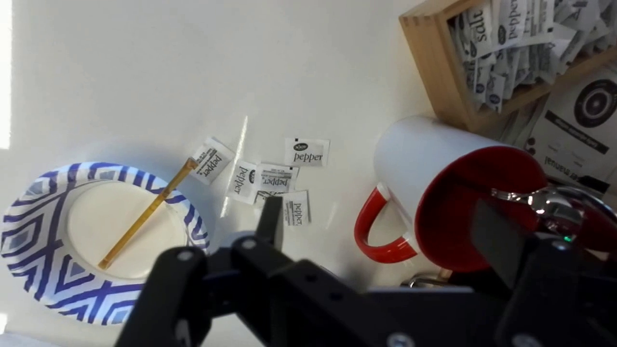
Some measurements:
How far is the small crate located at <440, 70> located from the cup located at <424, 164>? about 0.077 m
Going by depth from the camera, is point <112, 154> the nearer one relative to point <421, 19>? nope
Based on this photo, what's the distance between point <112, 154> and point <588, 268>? about 0.307 m
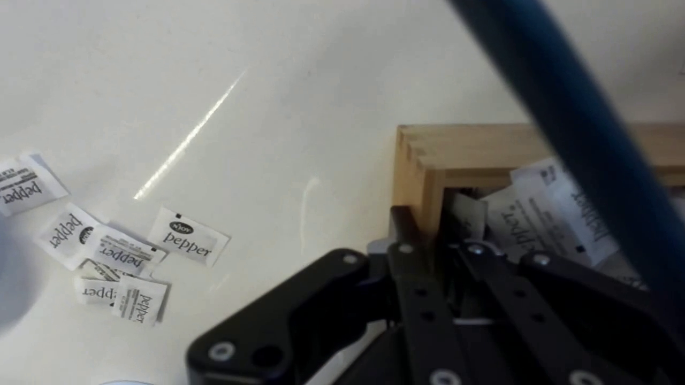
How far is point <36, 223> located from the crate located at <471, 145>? about 0.222 m
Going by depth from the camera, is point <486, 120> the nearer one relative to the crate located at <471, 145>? nope
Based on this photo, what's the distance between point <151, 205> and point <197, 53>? about 0.085 m
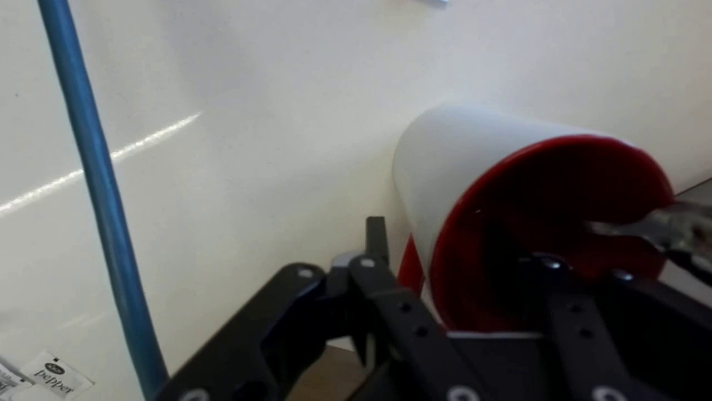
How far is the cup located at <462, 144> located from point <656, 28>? about 0.158 m
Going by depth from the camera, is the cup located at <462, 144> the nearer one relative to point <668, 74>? yep
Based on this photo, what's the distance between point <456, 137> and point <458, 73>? about 0.071 m
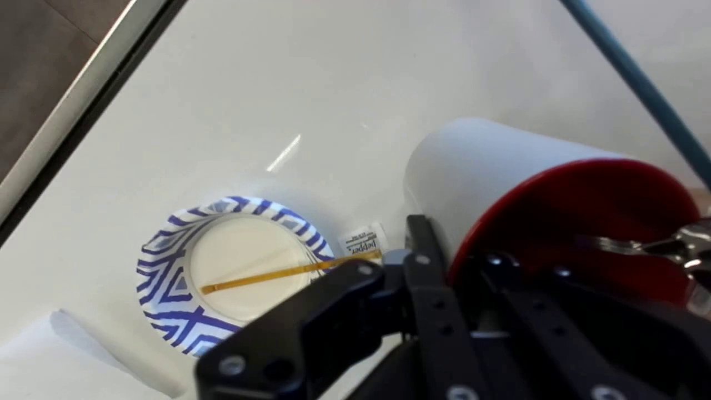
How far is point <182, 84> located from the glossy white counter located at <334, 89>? about 0.106 m
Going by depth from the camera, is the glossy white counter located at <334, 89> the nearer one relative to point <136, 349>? yep
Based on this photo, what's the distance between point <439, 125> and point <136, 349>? about 0.327 m
